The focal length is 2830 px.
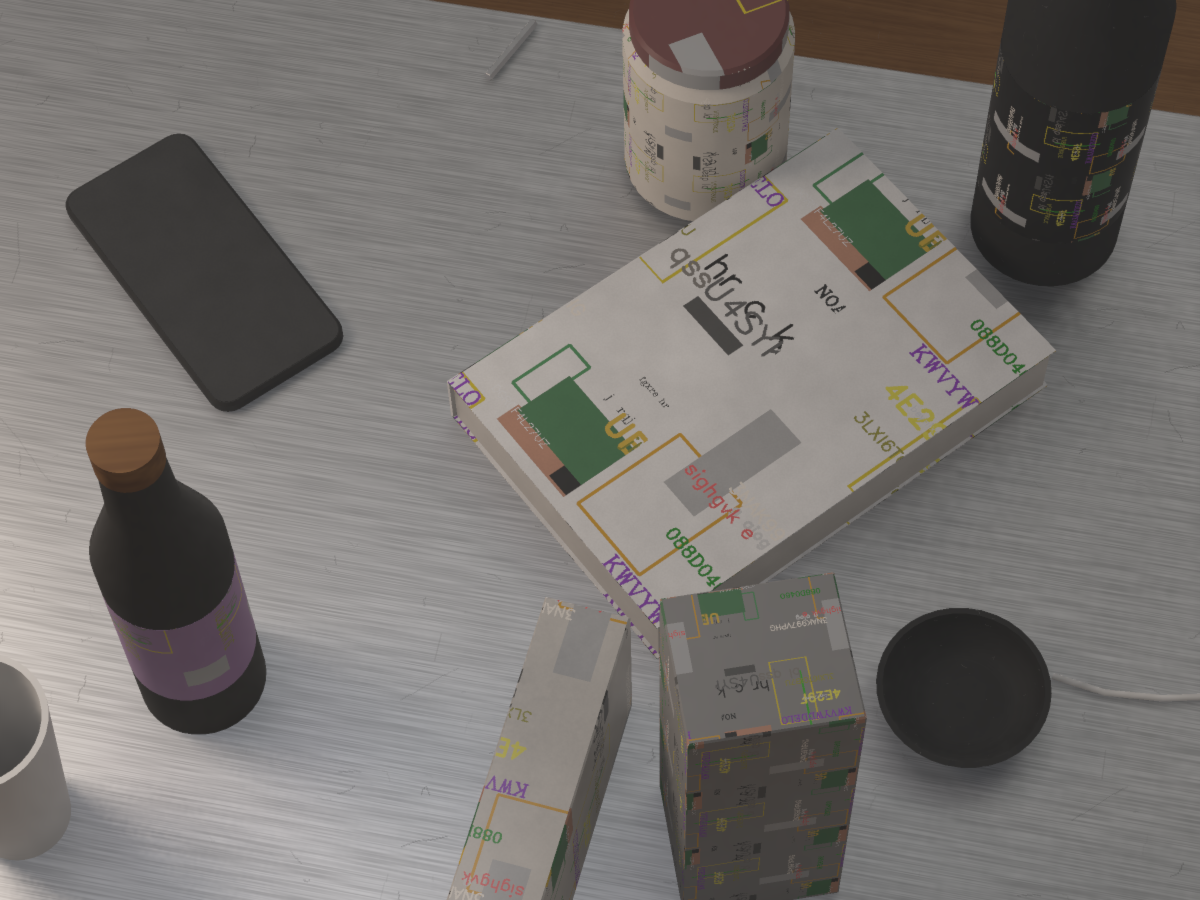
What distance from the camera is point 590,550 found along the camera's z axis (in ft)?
4.369

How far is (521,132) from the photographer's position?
4.886 ft

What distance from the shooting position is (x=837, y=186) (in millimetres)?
1428

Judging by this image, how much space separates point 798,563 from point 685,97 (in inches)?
9.11

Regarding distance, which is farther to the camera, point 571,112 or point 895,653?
point 571,112

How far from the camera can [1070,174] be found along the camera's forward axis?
1.350 metres

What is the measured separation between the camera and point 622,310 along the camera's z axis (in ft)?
4.575

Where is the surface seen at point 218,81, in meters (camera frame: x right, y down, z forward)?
(-0.204, -0.197, 1.509)

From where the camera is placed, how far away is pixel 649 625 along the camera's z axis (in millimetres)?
1327

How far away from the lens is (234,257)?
1.445 metres

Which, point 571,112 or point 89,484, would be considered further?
point 571,112

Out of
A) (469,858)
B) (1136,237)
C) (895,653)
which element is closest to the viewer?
(469,858)

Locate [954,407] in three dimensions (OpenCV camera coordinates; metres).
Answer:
(0.171, -0.021, 1.365)

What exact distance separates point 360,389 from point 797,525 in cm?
23.7

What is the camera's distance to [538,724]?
122.2 centimetres

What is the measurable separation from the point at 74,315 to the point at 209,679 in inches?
9.97

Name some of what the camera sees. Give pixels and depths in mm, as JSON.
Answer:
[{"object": "jar", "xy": [705, 98], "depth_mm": 1362}, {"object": "bowl", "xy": [963, 687], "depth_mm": 1327}]

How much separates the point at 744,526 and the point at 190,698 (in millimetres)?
270
